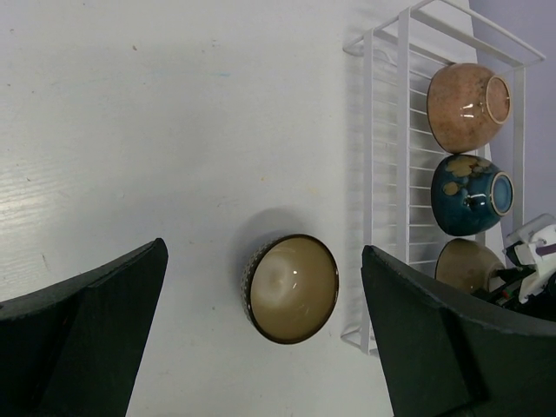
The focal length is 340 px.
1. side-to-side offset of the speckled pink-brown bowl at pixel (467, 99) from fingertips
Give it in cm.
right: 25.3 cm
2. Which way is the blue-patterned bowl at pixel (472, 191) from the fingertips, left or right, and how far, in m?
right: 0.261 m
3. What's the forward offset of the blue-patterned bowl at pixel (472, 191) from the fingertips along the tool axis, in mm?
roughly 226 mm
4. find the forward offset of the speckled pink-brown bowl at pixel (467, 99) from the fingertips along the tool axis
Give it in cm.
roughly 31.7 cm
